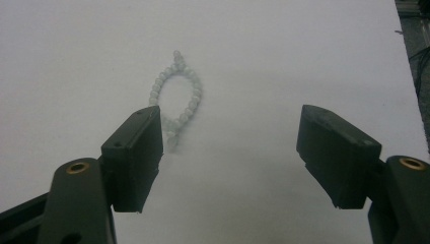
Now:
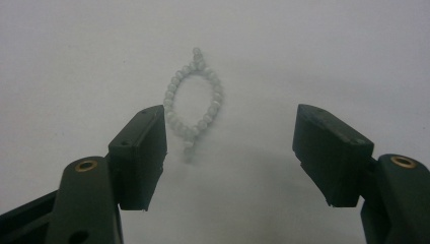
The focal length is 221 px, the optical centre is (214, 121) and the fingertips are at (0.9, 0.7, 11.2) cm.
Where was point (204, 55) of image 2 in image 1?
[184, 57]
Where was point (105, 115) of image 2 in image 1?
[97, 118]
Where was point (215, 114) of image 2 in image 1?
[195, 107]
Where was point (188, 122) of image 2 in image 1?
[170, 116]
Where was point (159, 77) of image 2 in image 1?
[145, 81]
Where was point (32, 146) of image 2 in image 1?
[32, 150]
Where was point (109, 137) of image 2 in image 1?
[101, 139]
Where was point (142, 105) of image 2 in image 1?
[130, 106]
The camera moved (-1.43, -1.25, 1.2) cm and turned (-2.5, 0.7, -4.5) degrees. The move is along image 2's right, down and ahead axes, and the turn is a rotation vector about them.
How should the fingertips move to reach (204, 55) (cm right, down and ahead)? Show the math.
In image 1: (184, 57)
Lens distortion: small
Corrected for the turn = (184, 57) rotated by (2.5, -0.7, 4.5) degrees = (186, 44)
Parallax in x = 186 - 204 = -18 px
Pixels from centre = 186 - 214 = -28 px
Depth = (focal length × move right - pixels from centre × move ahead) / parallax = (221 × (-1.43) - (-28) × 1.2) / (-18) = (-316.03 - (-33.6)) / (-18) = -282.43 / (-18) = 15.7 cm
Right of the camera = (x - centre x) × depth / focal length = (204 - 214) × 15.7 / 221 = -0.7 cm
Down from the camera = (y - centre y) × depth / focal length = (55 - 121) × 15.7 / 221 = -4.7 cm
From the fingertips = (right, down, depth) - fingertips = (-0.7, -4.7, 15.7) - (0.9, 0.7, 11.2) = (-1.6, -5.4, 4.5) cm
Between the fingers? no
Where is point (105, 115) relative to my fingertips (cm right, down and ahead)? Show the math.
In image 1: (97, 118)
Lens distortion: small
Corrected for the turn = (97, 118) rotated by (2.5, -0.7, 4.5) degrees = (94, 99)
Parallax in y = 99 - 115 = -16 px
Pixels from centre = 99 - 121 = -22 px
Depth = (focal length × move down - pixels from centre × move ahead) / parallax = (221 × (-1.25) - (-22) × 1.2) / (-16) = (-276.25 - (-26.4)) / (-16) = -249.85 / (-16) = 15.6 cm
Right of the camera = (x - centre x) × depth / focal length = (105 - 214) × 15.6 / 221 = -7.7 cm
Down from the camera = (y - centre y) × depth / focal length = (115 - 121) × 15.6 / 221 = -0.4 cm
From the fingertips = (right, down, depth) - fingertips = (-7.7, -0.4, 15.6) - (0.9, 0.7, 11.2) = (-8.6, -1.1, 4.4) cm
Between the fingers? no
